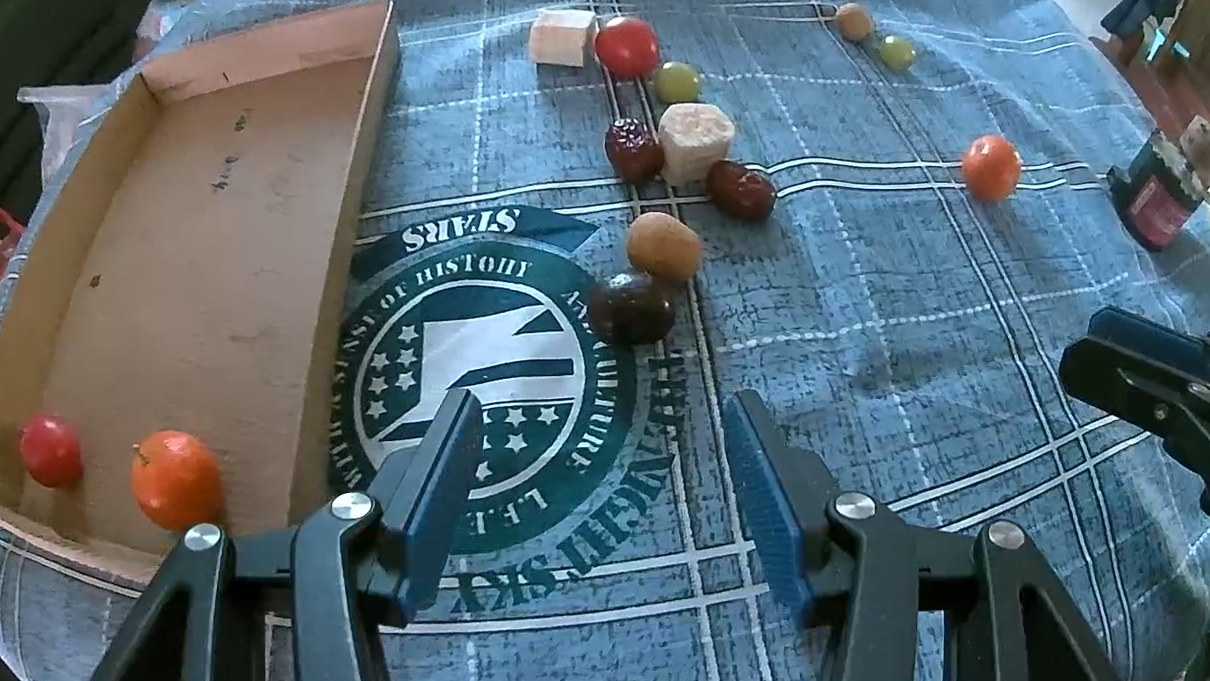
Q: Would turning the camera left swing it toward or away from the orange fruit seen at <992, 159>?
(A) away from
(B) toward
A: (A) away from
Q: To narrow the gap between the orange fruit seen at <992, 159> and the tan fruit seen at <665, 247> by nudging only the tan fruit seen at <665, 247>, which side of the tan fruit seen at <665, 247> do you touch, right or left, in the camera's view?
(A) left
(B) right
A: (A) left
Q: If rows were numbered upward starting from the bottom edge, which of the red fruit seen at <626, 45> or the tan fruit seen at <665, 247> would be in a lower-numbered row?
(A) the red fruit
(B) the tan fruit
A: (B) the tan fruit
